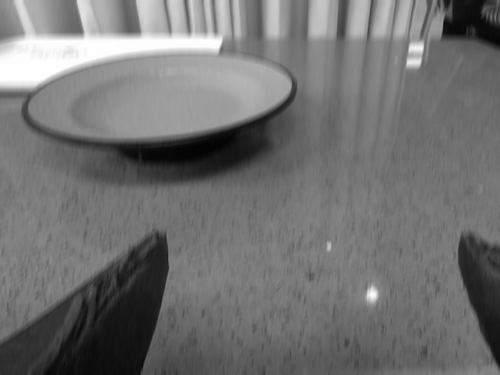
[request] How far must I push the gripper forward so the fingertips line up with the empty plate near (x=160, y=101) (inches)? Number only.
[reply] 10.7
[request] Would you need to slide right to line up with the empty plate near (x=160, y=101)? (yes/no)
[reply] No
